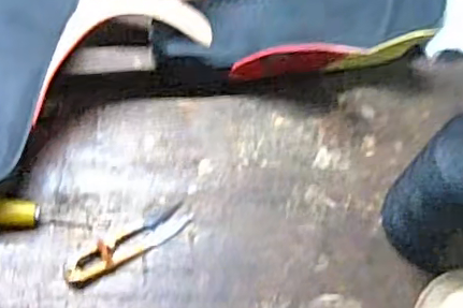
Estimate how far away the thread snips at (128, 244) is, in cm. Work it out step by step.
Edge pixels: (64, 279), (191, 212)
Actual span ~ 10.8 cm
Span in pixels = sqrt((191 - 64)**2 + (279 - 212)**2) = 144 px
Focal length ~ 600 px
Depth = focal length * actual span / span in pixels = 600 * 10.8 / 144 = 45.0 cm
